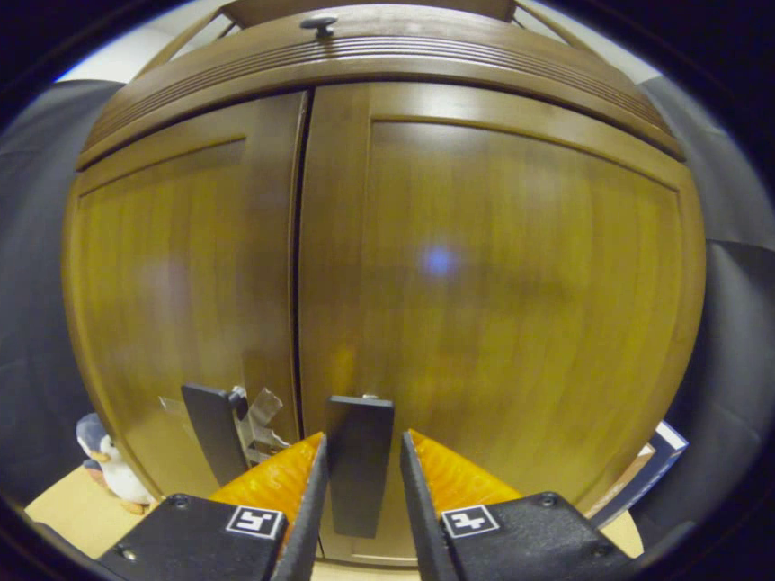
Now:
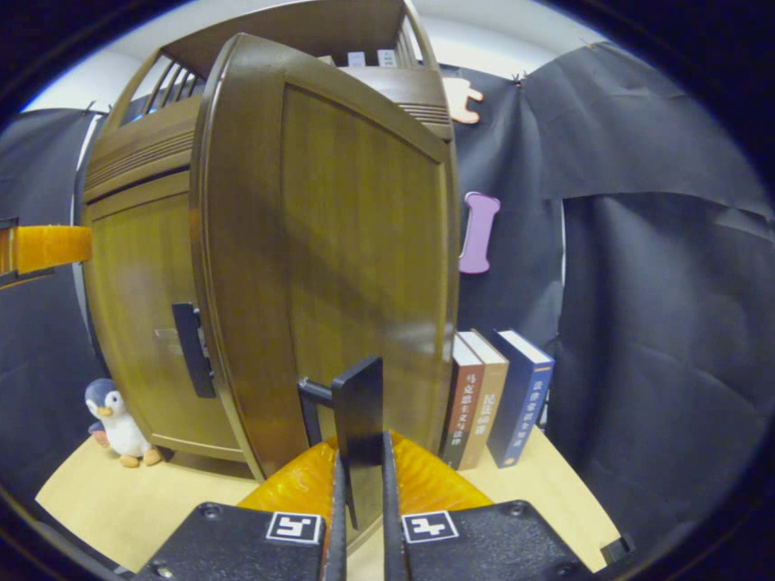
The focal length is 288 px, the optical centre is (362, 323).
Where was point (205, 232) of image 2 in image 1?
moved
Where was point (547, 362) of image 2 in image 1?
[683, 446]
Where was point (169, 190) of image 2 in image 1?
[201, 131]
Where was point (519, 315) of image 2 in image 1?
hidden
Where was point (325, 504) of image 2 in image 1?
on the gripper
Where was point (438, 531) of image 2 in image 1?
on the gripper
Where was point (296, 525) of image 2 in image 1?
on the gripper
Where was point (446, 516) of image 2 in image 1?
on the gripper
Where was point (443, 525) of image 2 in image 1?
on the gripper
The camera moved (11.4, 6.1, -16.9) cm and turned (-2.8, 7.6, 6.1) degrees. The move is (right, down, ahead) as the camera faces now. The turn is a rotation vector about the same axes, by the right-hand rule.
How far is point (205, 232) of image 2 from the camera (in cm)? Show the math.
In image 1: it moved, so can't triangulate
Estimated depth ≈ 9.4 cm
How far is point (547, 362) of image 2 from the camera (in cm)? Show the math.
In image 1: (683, 446)
Lens distortion: too large to triangulate
Estimated depth ≈ 36.4 cm
